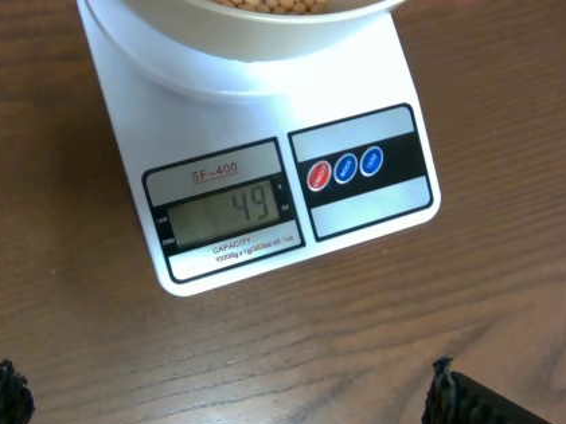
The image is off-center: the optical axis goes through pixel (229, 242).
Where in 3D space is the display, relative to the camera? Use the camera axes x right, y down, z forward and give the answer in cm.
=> [0.5, -1.6, 20.9]
